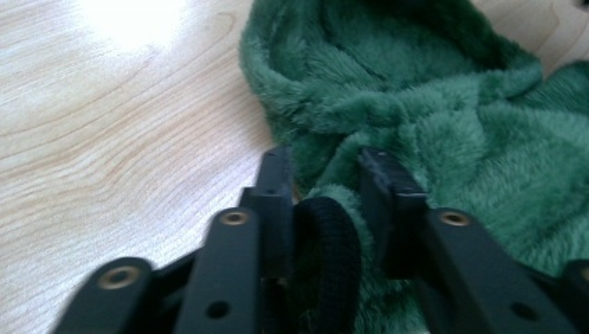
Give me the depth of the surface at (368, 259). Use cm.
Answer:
8.3 centimeters
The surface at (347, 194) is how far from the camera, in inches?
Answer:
3.7 inches
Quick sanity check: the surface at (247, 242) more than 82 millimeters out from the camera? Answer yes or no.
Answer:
No
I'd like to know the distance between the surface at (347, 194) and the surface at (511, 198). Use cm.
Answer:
5.0 centimeters
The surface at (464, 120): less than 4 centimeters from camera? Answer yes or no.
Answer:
No
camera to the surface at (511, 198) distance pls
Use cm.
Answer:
9.2 centimeters
